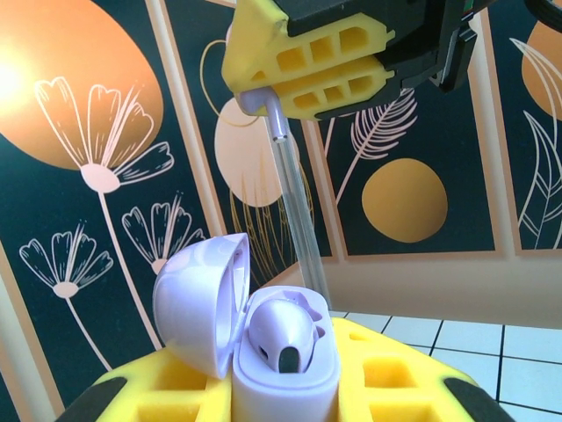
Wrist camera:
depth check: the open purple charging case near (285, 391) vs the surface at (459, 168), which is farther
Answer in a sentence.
The surface at (459, 168), it's more distant.
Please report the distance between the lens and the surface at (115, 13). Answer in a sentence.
It's roughly 21.6 in from the lens.
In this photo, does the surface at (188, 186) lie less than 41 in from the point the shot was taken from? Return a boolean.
True
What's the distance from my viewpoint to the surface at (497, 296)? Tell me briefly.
Around 26.2 in.
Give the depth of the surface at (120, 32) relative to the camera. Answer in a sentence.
It's about 21.7 in away.
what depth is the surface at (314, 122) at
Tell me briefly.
Around 31.3 in.
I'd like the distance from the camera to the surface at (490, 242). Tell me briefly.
25.7 in, roughly.
